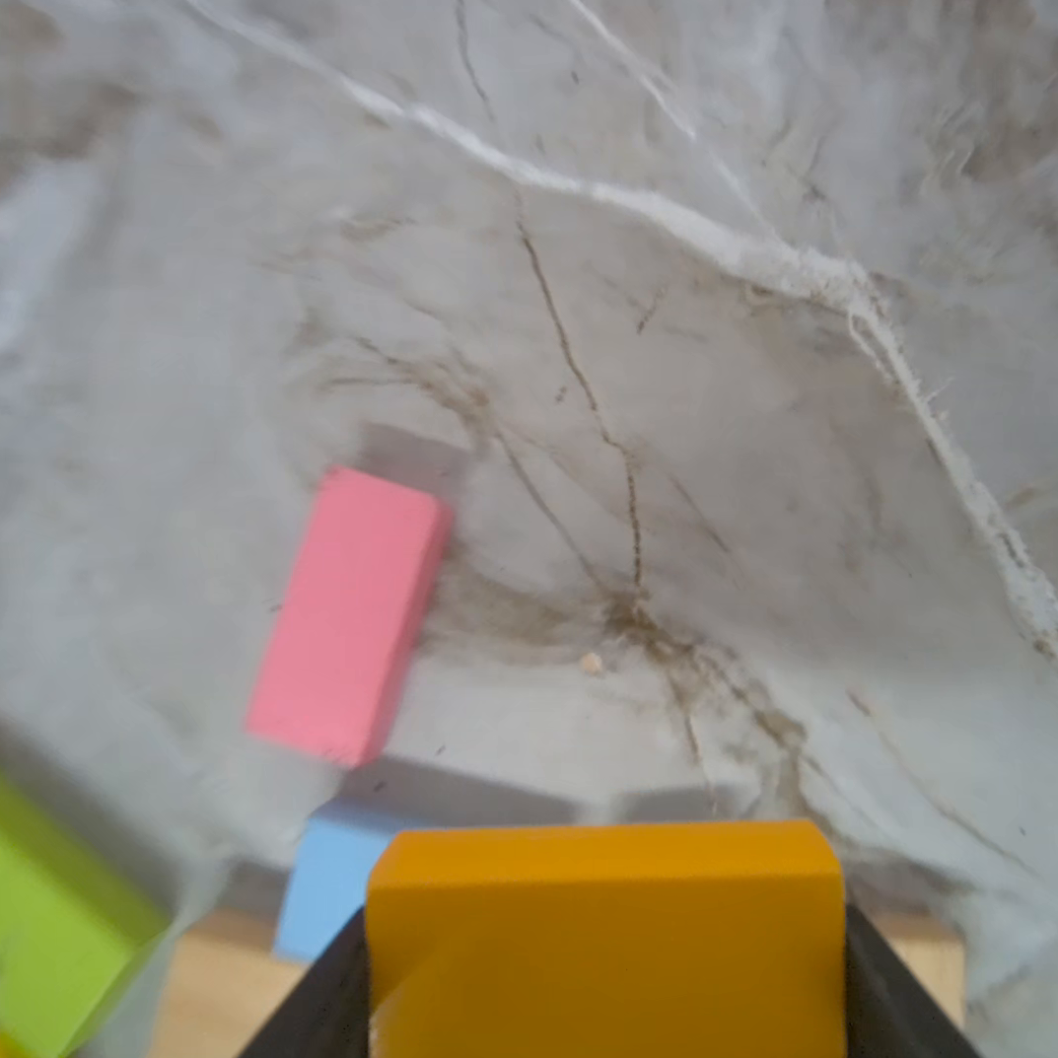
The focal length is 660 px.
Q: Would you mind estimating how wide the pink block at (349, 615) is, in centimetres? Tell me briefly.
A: In reality, the pink block at (349, 615) is 3.0 cm wide.
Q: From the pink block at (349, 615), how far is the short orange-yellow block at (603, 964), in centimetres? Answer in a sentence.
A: The actual distance between the pink block at (349, 615) and the short orange-yellow block at (603, 964) is close to 9.6 cm.
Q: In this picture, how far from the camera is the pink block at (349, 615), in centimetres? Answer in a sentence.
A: The camera is separated from the pink block at (349, 615) by 14.9 cm.
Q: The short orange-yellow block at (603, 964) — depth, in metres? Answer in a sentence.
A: The short orange-yellow block at (603, 964) appears at a camera distance of 0.081 m.
